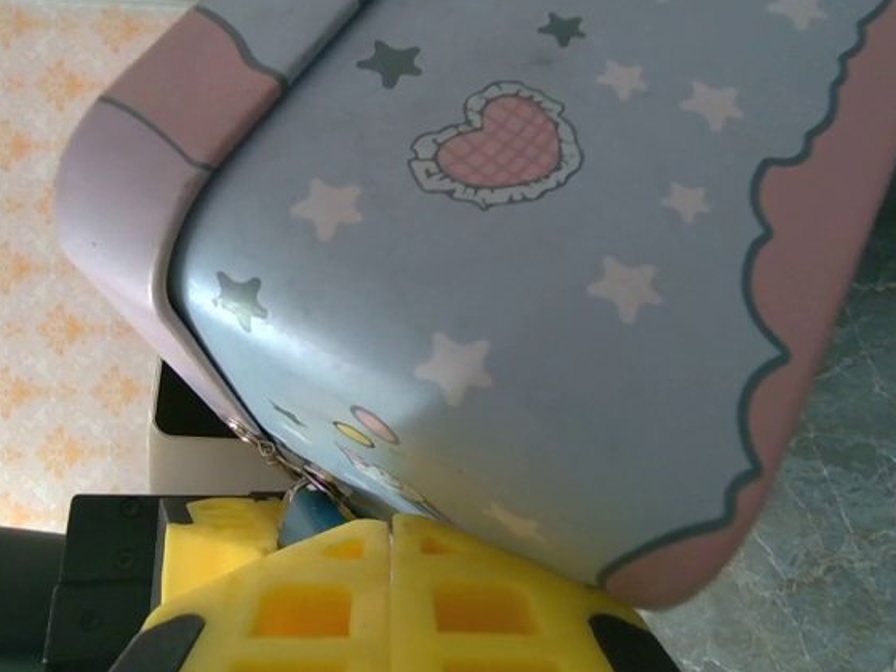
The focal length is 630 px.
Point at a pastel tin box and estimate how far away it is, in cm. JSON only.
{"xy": [490, 218], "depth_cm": 6.1}
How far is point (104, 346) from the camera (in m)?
0.724
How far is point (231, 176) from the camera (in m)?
0.064
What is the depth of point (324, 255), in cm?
6.1
